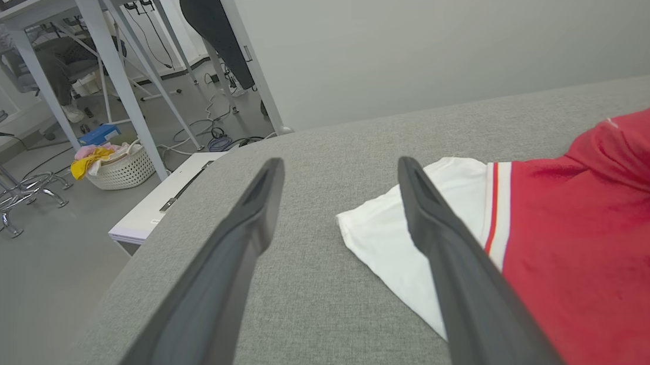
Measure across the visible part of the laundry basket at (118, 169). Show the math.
Actual size ≈ 13.2 cm
Edge pixels: (114, 159), (126, 188)
Size in the image = √((126 − 114)² + (188 − 159)²) = 31 px
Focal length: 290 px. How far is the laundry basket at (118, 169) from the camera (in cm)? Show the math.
Depth = focal length × actual size / size in the image = 290 × 13.2 / 31 = 123.5 cm
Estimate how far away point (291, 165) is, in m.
0.36
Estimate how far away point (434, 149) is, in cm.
30.6
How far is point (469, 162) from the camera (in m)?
0.25
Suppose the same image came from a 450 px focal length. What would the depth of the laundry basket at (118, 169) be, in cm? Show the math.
Depth = focal length × actual size / size in the image = 450 × 13.2 / 31 = 191.6 cm
